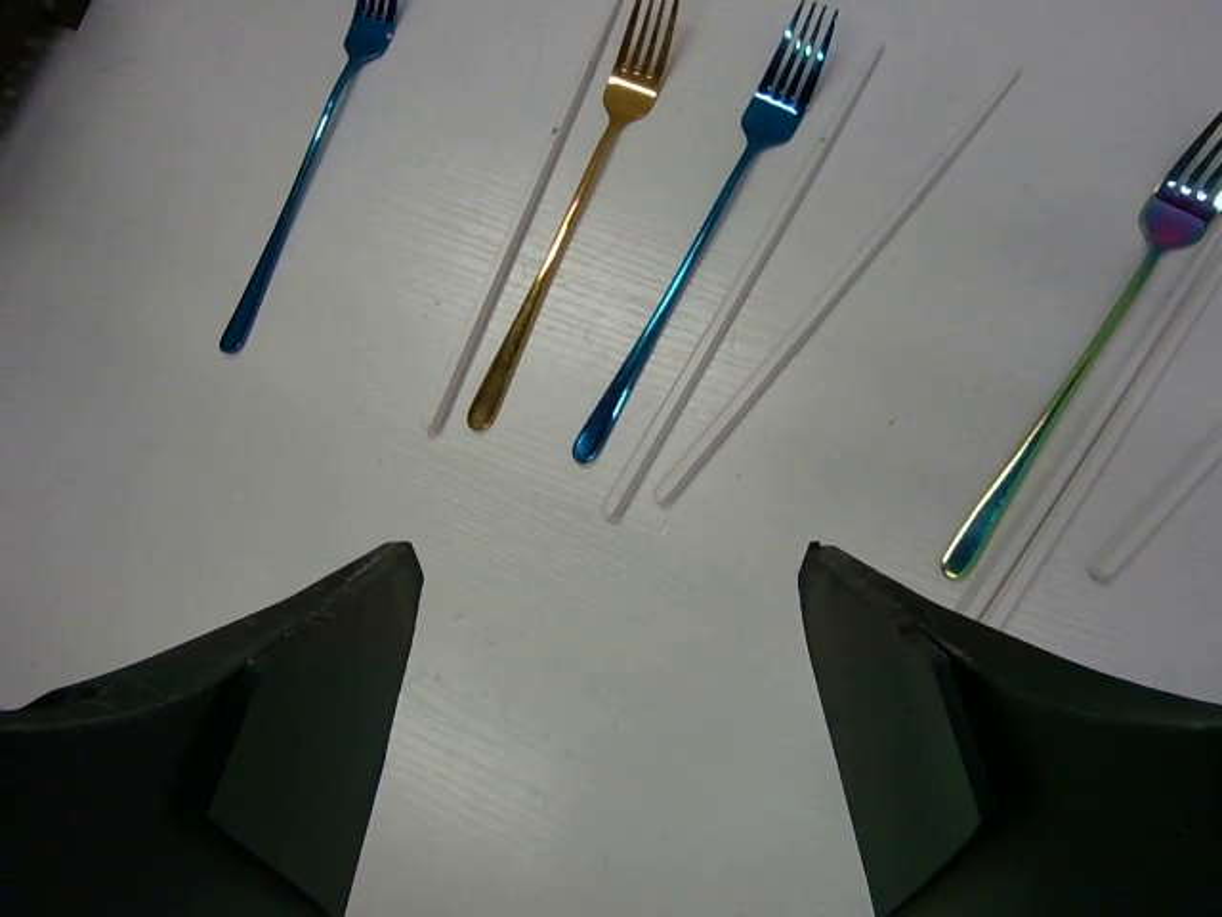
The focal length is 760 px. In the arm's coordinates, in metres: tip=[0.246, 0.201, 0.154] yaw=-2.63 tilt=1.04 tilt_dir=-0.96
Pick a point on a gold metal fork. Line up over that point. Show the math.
Gold metal fork: at (573, 220)
Spot straight below the gripper: (678, 575)
Gap right in the picture ≈ -0.041 m
Gap up in the picture ≈ 0.153 m
Picture right, in the arm's axes = (cos(yaw), sin(yaw)) = (cos(-2.63), sin(-2.63)) = (-0.872, -0.490)
Picture up, in the arm's axes = (-sin(yaw), cos(yaw)) = (0.490, -0.872)
Move = gap right × picture right + gap up × picture up = -0.041 × (-0.872, -0.490) + 0.153 × (0.490, -0.872) = (0.111, -0.113) m
New position = tip + move = (0.246, 0.201) + (0.111, -0.113) = (0.357, 0.088) m
Length of the move = √(0.111² + (-0.113)²) = 0.158 m
Lined up before the move (within 0.02 m)? 0.158 ≥ 0.02, so no
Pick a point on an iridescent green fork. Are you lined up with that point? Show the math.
Iridescent green fork: at (1026, 455)
Spot straight below the gripper: (678, 575)
Gap right in the picture ≈ 0.133 m
Gap up in the picture ≈ 0.042 m
Picture right, in the arm's axes = (cos(yaw), sin(yaw)) = (cos(-2.63), sin(-2.63)) = (-0.872, -0.490)
Picture up, in the arm's axes = (-sin(yaw), cos(yaw)) = (0.490, -0.872)
Move = gap right × picture right + gap up × picture up = 0.133 × (-0.872, -0.490) + 0.042 × (0.490, -0.872) = (-0.095, -0.102) m
New position = tip + move = (0.246, 0.201) + (-0.095, -0.102) = (0.151, 0.099) m
Length of the move = √((-0.095)² + (-0.102)²) = 0.139 m
Lined up (within 0.02 m)? 0.139 ≥ 0.02, so no
